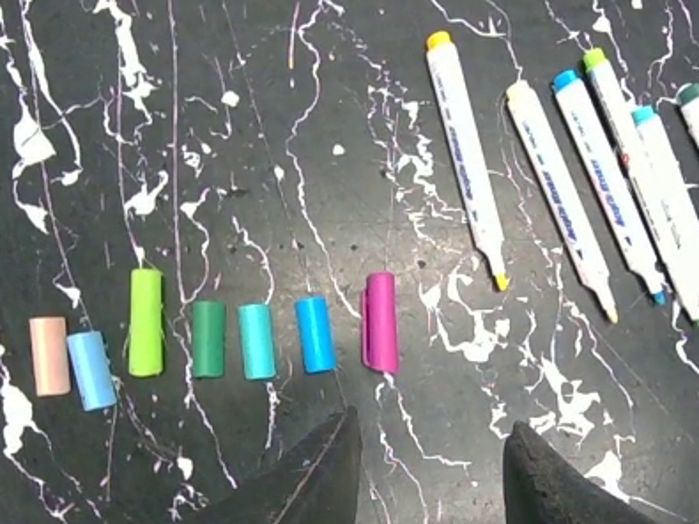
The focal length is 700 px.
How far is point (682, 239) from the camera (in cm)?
31.1
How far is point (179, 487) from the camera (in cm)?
28.4
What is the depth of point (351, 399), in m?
0.296
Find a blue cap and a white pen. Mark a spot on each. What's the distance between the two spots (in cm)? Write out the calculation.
Blue cap: at (317, 349), depth: about 28.5 cm
White pen: at (443, 61), depth: about 29.2 cm
Difference in the image plane: about 13.2 cm
Depth difference = 29.2 - 28.5 = 0.7 cm
Total distance = sqrt(difference in the image plane^2 + depth difference^2) = sqrt(13.2^2 + 0.7^2) = 13.2 cm
